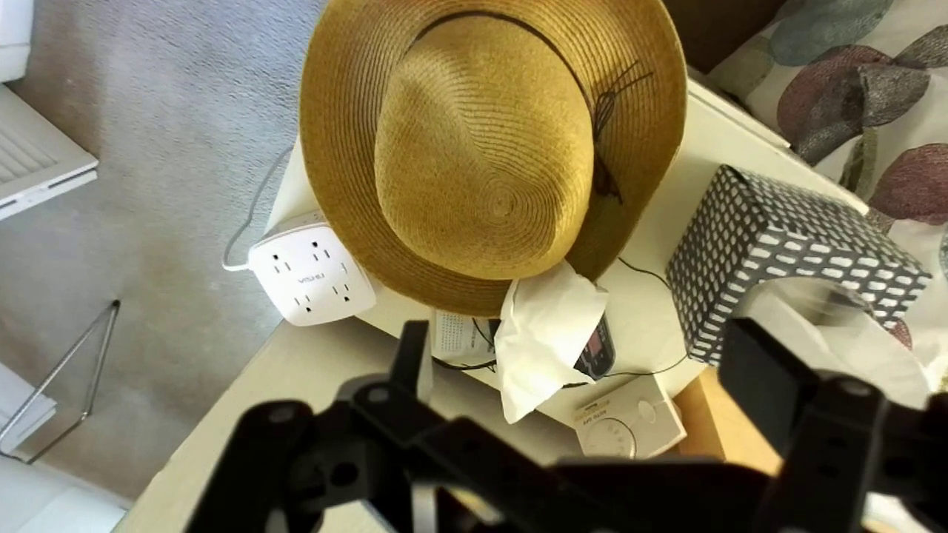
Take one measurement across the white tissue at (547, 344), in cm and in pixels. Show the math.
Actual size ≈ 7.5 cm
Opposite edges: (495, 335), (581, 350)
Apparent size = √((581 − 495)² + (350 − 335)²) = 87 px
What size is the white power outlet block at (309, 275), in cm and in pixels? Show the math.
Actual size ≈ 10.7 cm
Opposite edges: (274, 228), (341, 318)
Apparent size = √((341 − 274)² + (318 − 228)²) = 112 px
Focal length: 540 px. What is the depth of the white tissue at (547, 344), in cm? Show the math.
Depth = focal length × actual size ÷ apparent size = 540 × 7.5 ÷ 87 = 46.6 cm
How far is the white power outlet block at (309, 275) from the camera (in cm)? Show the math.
Depth = focal length × actual size ÷ apparent size = 540 × 10.7 ÷ 112 = 51.6 cm
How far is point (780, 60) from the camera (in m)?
0.763
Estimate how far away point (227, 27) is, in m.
1.096
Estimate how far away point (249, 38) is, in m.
1.102
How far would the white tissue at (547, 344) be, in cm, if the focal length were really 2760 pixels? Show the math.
Depth = focal length × actual size ÷ apparent size = 2760 × 7.5 ÷ 87 = 237.9 cm
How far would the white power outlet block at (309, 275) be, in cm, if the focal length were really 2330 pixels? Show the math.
Depth = focal length × actual size ÷ apparent size = 2330 × 10.7 ÷ 112 = 222.6 cm
